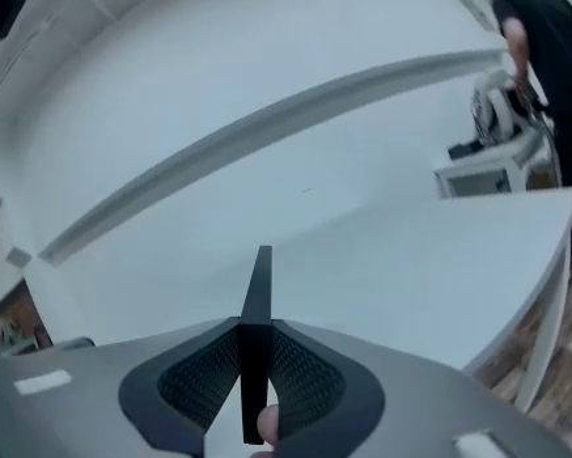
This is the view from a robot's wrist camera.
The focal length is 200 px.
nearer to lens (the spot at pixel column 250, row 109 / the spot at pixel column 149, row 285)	the spot at pixel column 250, row 109
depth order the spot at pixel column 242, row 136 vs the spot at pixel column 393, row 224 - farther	the spot at pixel column 242, row 136
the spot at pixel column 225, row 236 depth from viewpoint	109 cm
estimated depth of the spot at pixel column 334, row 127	106 cm
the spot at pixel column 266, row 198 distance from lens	108 cm
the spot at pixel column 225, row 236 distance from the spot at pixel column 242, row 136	58 cm
